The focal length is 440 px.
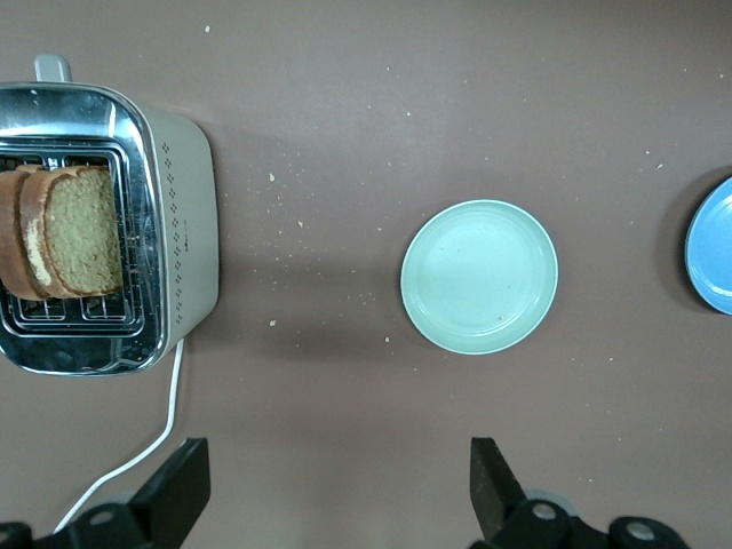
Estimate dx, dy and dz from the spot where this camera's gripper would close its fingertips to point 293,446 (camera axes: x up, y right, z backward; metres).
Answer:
(-0.173, -0.097, -0.456)

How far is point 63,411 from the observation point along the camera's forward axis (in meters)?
0.596

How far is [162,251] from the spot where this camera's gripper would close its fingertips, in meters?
0.289

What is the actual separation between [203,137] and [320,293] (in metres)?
0.231

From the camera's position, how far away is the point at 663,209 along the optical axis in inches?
22.23

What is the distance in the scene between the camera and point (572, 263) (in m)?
0.577

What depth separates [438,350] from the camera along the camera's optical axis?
1.958 feet

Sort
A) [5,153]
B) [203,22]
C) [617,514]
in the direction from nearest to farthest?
[5,153]
[203,22]
[617,514]

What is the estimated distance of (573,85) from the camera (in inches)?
20.80

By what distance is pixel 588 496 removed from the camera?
25.80 inches

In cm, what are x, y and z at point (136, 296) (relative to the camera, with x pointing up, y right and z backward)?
(-1.5, -20.4, -38.6)

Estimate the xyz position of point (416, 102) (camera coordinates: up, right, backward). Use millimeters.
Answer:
(211, 56, -527)

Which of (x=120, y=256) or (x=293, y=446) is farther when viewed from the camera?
(x=293, y=446)

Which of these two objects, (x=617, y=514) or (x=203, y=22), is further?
(x=617, y=514)

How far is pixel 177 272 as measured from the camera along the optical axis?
416 millimetres

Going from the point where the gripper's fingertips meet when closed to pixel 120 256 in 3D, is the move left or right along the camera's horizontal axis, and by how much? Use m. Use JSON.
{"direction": "left", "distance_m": 0.202}

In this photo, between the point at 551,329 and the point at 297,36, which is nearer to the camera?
the point at 297,36

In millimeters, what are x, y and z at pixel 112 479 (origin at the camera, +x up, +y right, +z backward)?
(-283, -363, -619)

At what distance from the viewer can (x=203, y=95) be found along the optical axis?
516 millimetres

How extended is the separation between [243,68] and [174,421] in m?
0.467

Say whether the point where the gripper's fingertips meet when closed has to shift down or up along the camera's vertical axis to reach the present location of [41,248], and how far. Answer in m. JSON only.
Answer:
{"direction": "up", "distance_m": 0.085}

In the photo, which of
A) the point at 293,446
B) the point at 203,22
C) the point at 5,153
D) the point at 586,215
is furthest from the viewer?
the point at 293,446

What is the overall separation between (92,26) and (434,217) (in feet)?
1.469

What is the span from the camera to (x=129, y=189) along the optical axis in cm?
36.5

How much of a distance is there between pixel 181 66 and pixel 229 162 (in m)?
0.119

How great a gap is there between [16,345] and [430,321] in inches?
17.12

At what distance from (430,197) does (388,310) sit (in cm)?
15.5
